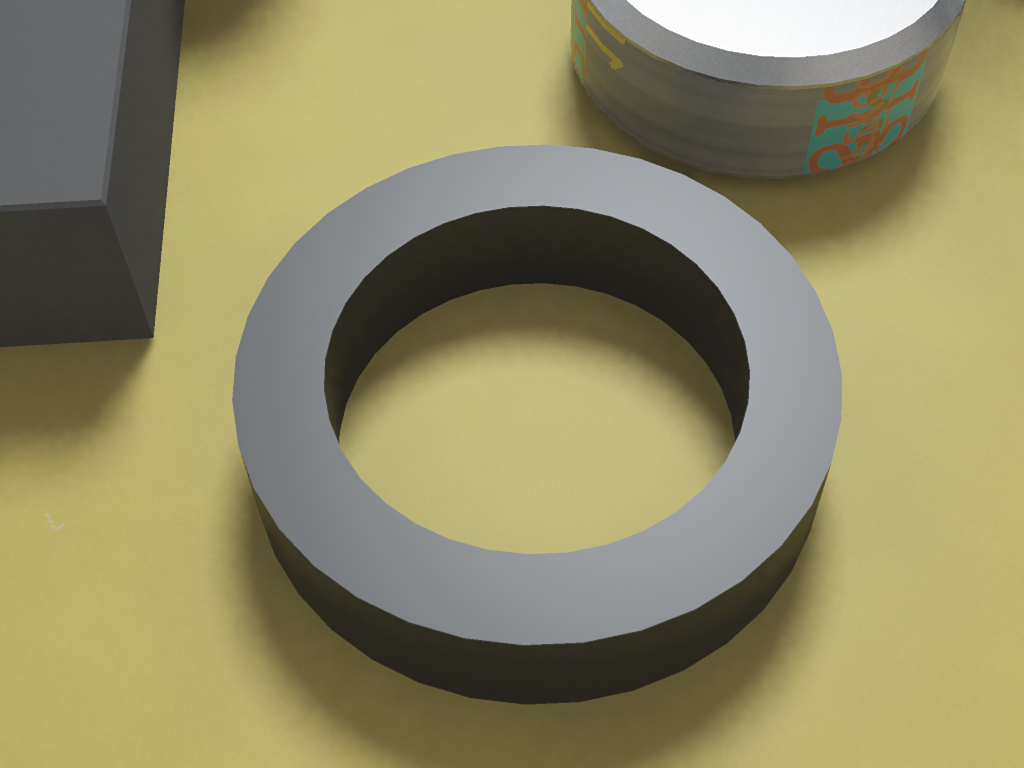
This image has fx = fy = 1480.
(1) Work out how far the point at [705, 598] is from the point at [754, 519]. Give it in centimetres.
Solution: 1.7 cm
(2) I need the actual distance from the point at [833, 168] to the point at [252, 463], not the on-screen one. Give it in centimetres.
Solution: 14.2 cm
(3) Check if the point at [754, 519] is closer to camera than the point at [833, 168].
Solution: yep
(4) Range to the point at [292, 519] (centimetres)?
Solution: 24.7 cm
